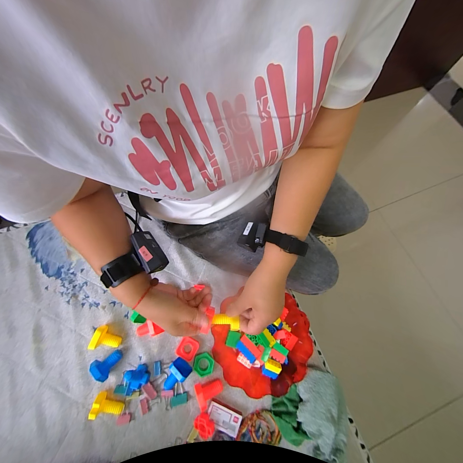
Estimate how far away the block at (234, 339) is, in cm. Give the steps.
Endpoints: (235, 331), (230, 347)
Real size ≈ 3.9 cm
Size in pixels = √((235 − 230)² + (347 − 331)²) = 17 px
Focal length ≈ 200 px
Depth = focal length × real size / size in pixels = 200 × 3.9 / 17 = 45.9 cm
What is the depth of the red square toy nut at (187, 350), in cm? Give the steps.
Endpoints: (194, 338), (182, 358)
Real size ≈ 5.2 cm
Size in pixels = √((194 − 182)² + (358 − 338)²) = 23 px
Depth = focal length × real size / size in pixels = 200 × 5.2 / 23 = 45.2 cm
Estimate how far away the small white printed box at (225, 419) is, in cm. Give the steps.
Endpoints: (207, 411), (239, 427)
Real size ≈ 7.3 cm
Size in pixels = √((239 − 207)² + (427 − 411)²) = 36 px
Depth = focal length × real size / size in pixels = 200 × 7.3 / 36 = 40.6 cm
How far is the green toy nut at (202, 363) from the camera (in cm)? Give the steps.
Endpoints: (204, 352), (204, 377)
Real size ≈ 5.5 cm
Size in pixels = 377 − 352 = 25 px
Depth = focal length × real size / size in pixels = 200 × 5.5 / 25 = 44.0 cm
